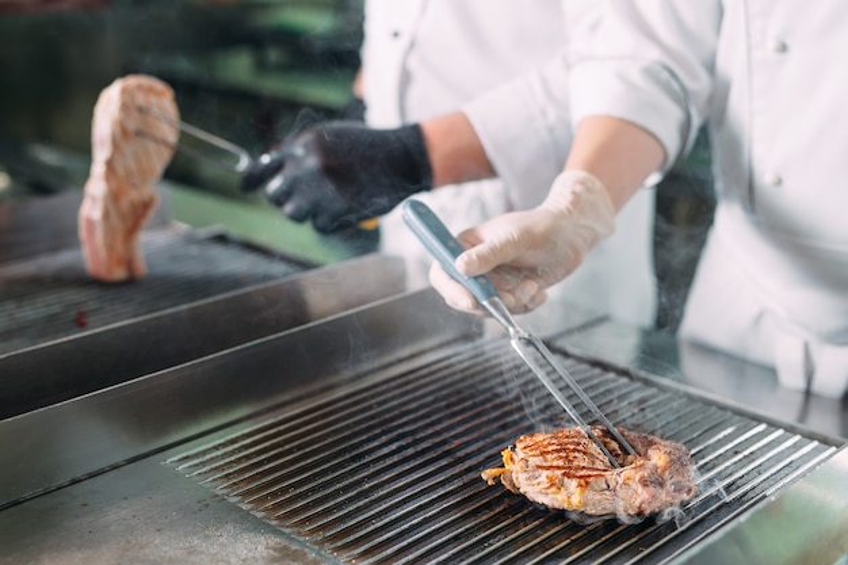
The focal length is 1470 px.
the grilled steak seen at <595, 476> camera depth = 117 cm
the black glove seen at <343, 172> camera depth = 157 cm
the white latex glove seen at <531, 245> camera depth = 135 cm
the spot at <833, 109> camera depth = 142 cm
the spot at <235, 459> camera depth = 127 cm
